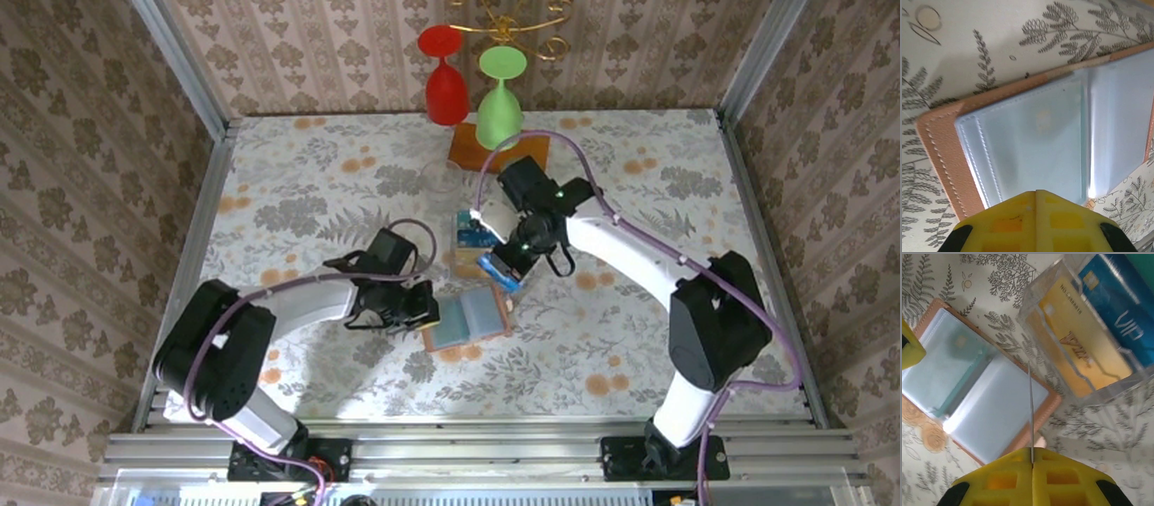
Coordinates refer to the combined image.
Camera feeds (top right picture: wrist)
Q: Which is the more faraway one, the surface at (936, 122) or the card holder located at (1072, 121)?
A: card holder located at (1072, 121)
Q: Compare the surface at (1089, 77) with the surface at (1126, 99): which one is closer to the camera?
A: surface at (1089, 77)
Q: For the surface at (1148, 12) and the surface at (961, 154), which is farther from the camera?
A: surface at (1148, 12)
